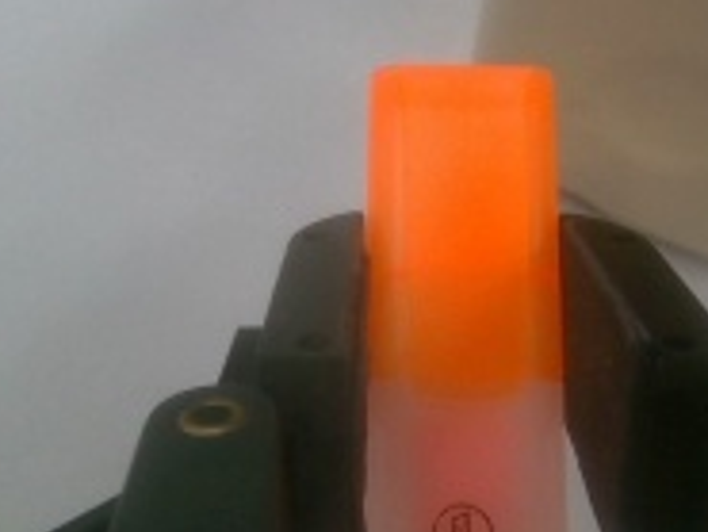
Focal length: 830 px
The depth of the orange highlighter located at <461, 350> is 84 mm.
Measured from the camera, pixel <644, 55> is 136 mm away.
The image puts pixel <338, 204> at a depth of 187 mm.
The vector from pixel <338, 204> to the orange highlighter located at <461, 350> has a length of 106 mm.
By my estimate, pixel <407, 461> is 82 mm from the camera.
From the lens, pixel <223, 438> is about 68 mm away.
Straight-line distance, pixel <461, 346> to pixel <407, 461>: 13 mm.
